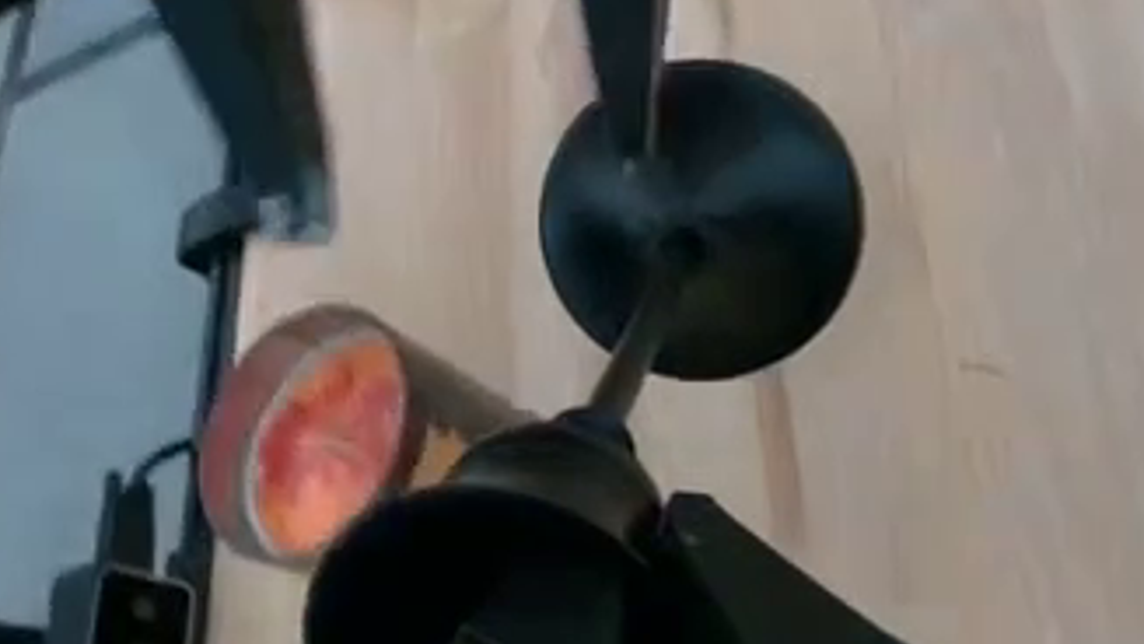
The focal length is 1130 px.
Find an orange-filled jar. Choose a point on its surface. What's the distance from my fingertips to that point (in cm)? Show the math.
Where the fingertips would meet: at (627, 541), depth ≈ 10.9 cm
Orange-filled jar: at (351, 414), depth ≈ 31.3 cm
Forward = object depth - fingertip depth = 31.3 - 10.9 = 20.4 cm
Right of the fingertips ≈ -5.6 cm
Down from the fingertips ≈ 0.0 cm
Distance = √(forward² + right² + down²) = √(20.4² + (-5.6)² + 0.0²) = 21.2 cm
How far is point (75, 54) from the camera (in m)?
2.411
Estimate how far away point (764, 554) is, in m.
0.088
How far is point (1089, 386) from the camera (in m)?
0.296
